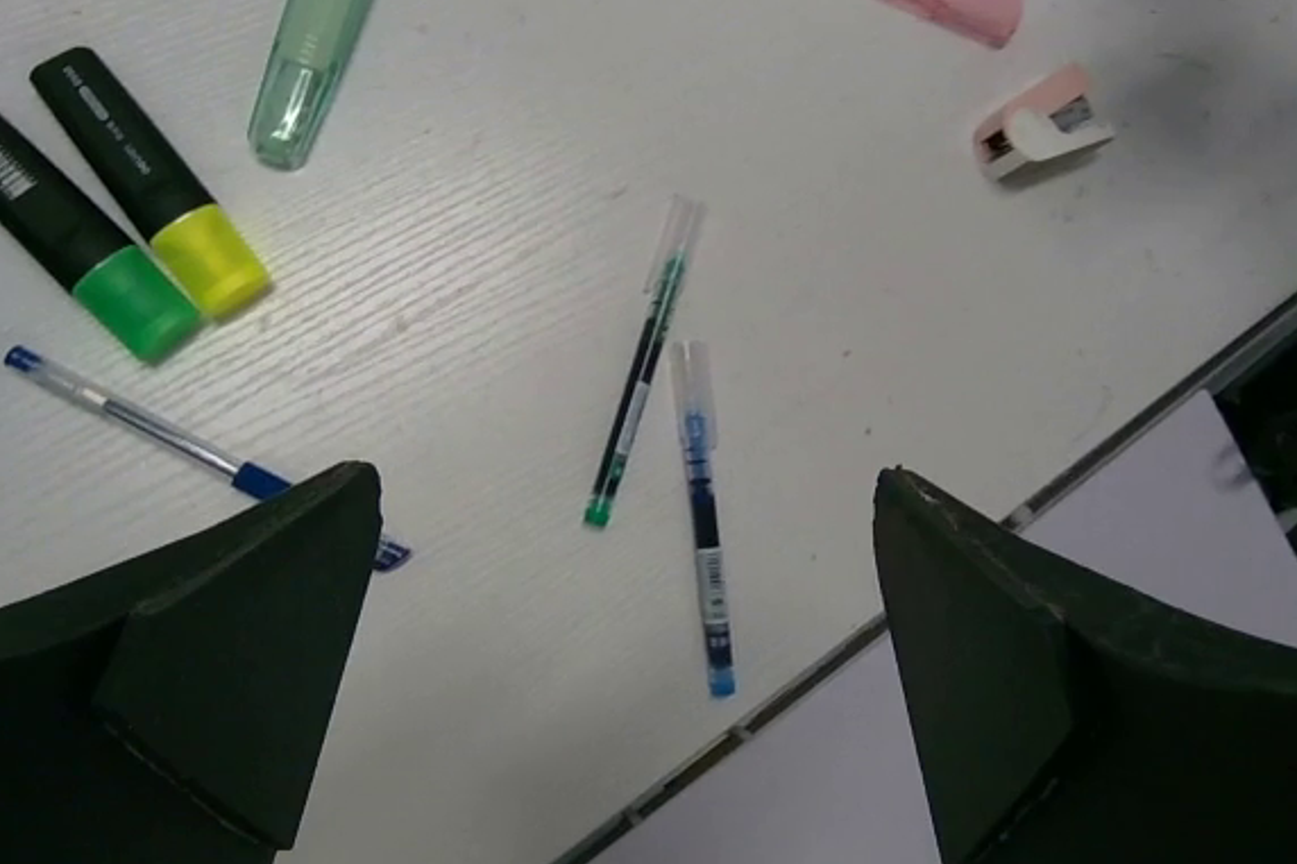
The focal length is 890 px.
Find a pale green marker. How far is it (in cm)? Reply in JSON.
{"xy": [309, 62], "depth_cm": 33.2}
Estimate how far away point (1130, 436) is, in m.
0.425
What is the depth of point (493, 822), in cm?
32.4
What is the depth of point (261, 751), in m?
0.108
